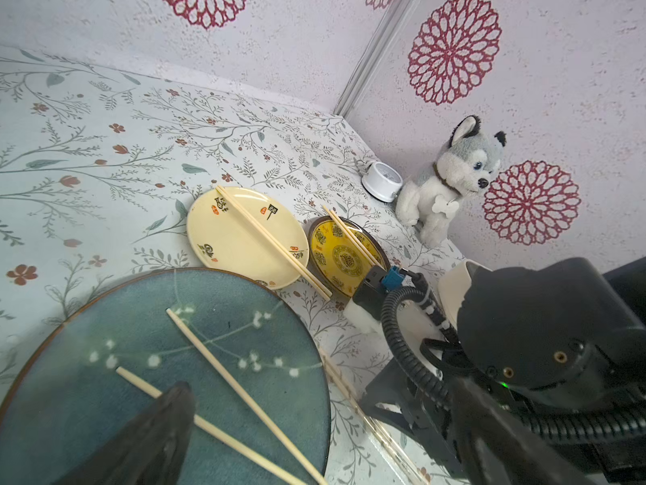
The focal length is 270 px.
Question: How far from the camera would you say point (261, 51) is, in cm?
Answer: The camera is 57.2 centimetres from point (261, 51).

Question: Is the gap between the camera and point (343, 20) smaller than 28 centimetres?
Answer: no

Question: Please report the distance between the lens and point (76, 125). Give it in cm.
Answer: I'd estimate 31.9 centimetres.

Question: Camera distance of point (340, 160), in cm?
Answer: I'd estimate 61.0 centimetres.

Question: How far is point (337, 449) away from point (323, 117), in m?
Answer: The distance is about 0.665 metres.

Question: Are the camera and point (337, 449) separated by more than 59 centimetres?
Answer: no

